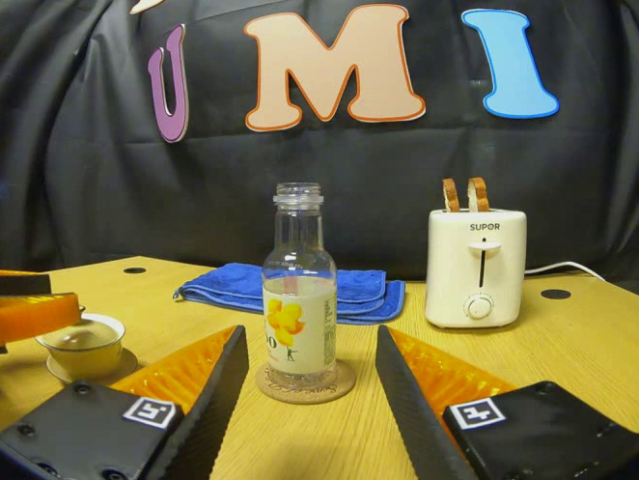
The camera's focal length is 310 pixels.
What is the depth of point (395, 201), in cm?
59.5
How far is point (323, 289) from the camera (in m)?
0.226
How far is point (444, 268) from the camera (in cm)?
35.0
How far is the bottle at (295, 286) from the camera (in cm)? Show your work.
Real span ~ 5.7 cm
Opposite edges: (263, 286), (336, 286)
Apparent span = 336 - 263 = 73 px
Depth = focal length * real span / apparent span = 310 * 5.7 / 73 = 24.2 cm
